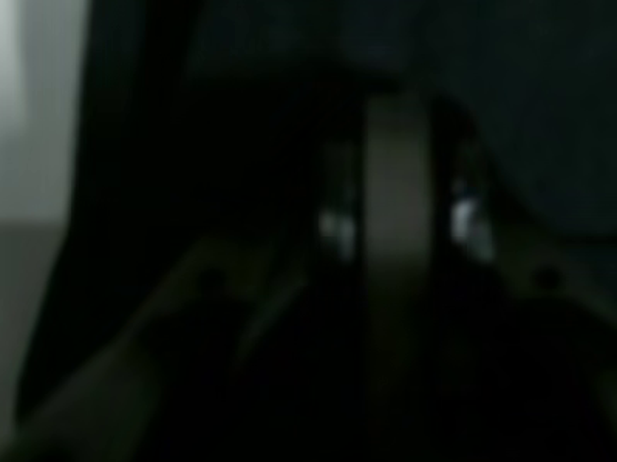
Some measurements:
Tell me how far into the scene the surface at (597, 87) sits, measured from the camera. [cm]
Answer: About 12.6 cm from the camera.
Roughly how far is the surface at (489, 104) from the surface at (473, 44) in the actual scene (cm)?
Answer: About 1.0 cm, straight-line.
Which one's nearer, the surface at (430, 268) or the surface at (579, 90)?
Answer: Closer: the surface at (430, 268)
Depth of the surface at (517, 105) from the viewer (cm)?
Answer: Estimated at 12.6 cm.
